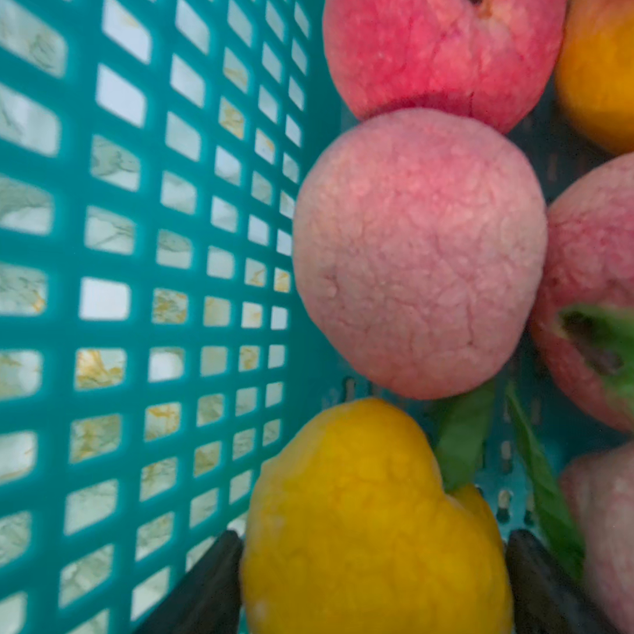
Operator: Give me the side offset to the teal basket @ (59, 356), measured from the fingertips. Use cm. A rough figure will do.
Robot: 5 left
